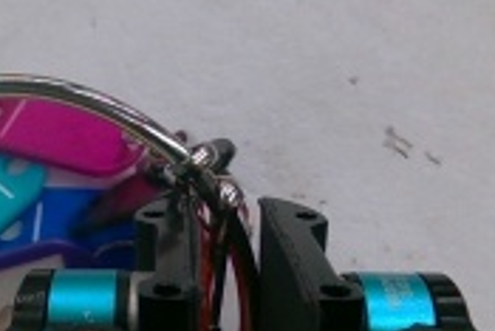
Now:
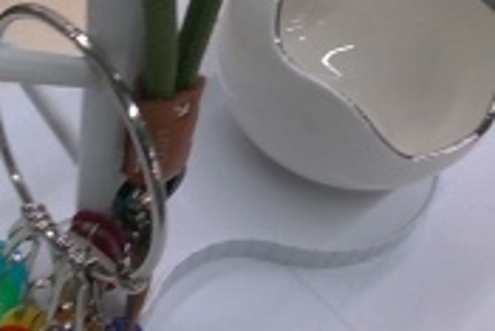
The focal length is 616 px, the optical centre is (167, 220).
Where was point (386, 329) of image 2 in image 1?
out of view
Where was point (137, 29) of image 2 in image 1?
out of view
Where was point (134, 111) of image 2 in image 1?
out of view
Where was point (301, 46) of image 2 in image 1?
out of view
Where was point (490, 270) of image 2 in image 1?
out of view
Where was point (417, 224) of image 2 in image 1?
out of view
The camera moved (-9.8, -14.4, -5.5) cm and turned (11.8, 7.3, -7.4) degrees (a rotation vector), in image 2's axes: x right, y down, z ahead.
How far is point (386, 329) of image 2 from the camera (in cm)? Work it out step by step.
In image 1: out of view, so can't triangulate
Depth ≈ 28.8 cm
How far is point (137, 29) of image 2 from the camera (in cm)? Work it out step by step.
In image 1: out of view, so can't triangulate
Depth ≈ 14.3 cm
